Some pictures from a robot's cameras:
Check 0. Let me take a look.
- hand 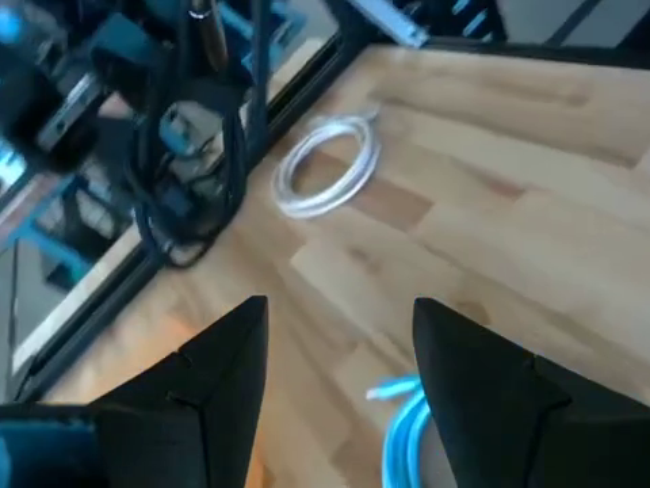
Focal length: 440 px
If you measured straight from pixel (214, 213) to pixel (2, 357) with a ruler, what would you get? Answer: 3032 millimetres
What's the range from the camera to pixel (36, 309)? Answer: 2998 millimetres
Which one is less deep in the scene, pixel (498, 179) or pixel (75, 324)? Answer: pixel (498, 179)
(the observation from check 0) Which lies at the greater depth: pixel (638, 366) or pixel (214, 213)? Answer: pixel (214, 213)
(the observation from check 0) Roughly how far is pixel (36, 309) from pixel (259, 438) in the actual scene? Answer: 3309 millimetres
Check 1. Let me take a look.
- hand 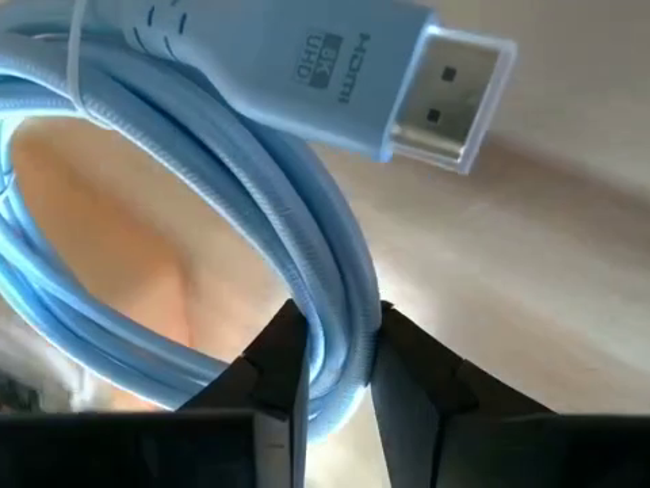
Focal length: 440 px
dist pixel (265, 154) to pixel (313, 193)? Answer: 11 millimetres
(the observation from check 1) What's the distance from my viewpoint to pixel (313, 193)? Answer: 81 millimetres
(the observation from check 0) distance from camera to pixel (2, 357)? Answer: 2790 millimetres
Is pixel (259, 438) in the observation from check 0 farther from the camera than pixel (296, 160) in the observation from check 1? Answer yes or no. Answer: yes
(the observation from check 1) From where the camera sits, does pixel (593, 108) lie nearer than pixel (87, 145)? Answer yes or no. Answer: yes
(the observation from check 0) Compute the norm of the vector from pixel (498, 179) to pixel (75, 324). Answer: 611 millimetres
